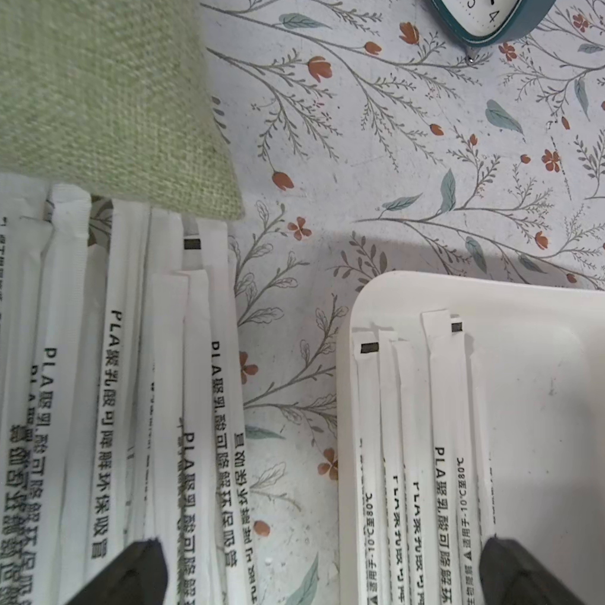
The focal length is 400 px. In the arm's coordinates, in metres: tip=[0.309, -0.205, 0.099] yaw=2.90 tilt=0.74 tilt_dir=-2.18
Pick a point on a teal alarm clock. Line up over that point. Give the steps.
Teal alarm clock: pixel (486, 11)
Where the gripper would land: (269, 496)
Offset right in the picture: about 0.119 m
Offset up in the picture: about 0.260 m
Picture right, in the arm's axes = (cos(yaw), sin(yaw)) = (cos(2.90), sin(2.90)) = (-0.971, 0.239)
Picture up, in the arm's axes = (-sin(yaw), cos(yaw)) = (-0.239, -0.971)
Move = offset right * picture right + offset up * picture up = 0.119 * (-0.971, 0.239) + 0.260 * (-0.239, -0.971) = (-0.178, -0.224) m
Target = tip + move = (0.309, -0.205) + (-0.178, -0.224) = (0.131, -0.429) m
Distance to move = sqrt((-0.178)^2 + (-0.224)^2) = 0.286 m
Lined up before moving (within 0.02 m)? 0.286 >= 0.02, so no
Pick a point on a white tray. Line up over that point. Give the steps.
White tray: pixel (593, 504)
Where the gripper would land: (269, 496)
Offset right in the picture: about 0.185 m
Offset up in the picture: about -0.013 m
Picture right, in the arm's axes = (cos(yaw), sin(yaw)) = (cos(2.90), sin(2.90)) = (-0.971, 0.239)
Picture up, in the arm's axes = (-sin(yaw), cos(yaw)) = (-0.239, -0.971)
Move = offset right * picture right + offset up * picture up = 0.185 * (-0.971, 0.239) + (-0.013) * (-0.239, -0.971) = (-0.177, 0.057) m
Target = tip + move = (0.309, -0.205) + (-0.177, 0.057) = (0.132, -0.148) m
Distance to move = sqrt((-0.177)^2 + 0.057^2) = 0.186 m
Lined up before moving (within 0.02 m)? 0.186 >= 0.02, so no
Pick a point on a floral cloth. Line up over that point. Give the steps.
Floral cloth: pixel (553, 160)
Where the gripper would land: (269, 496)
Offset right in the picture: about 0.189 m
Offset up in the picture: about 0.197 m
Picture right, in the arm's axes = (cos(yaw), sin(yaw)) = (cos(2.90), sin(2.90)) = (-0.971, 0.239)
Picture up, in the arm's axes = (-sin(yaw), cos(yaw)) = (-0.239, -0.971)
Move = offset right * picture right + offset up * picture up = 0.189 * (-0.971, 0.239) + 0.197 * (-0.239, -0.971) = (-0.231, -0.146) m
Target = tip + move = (0.309, -0.205) + (-0.231, -0.146) = (0.078, -0.351) m
Distance to move = sqrt((-0.231)^2 + (-0.146)^2) = 0.273 m
Lined up before moving (within 0.02 m)? 0.273 >= 0.02, so no
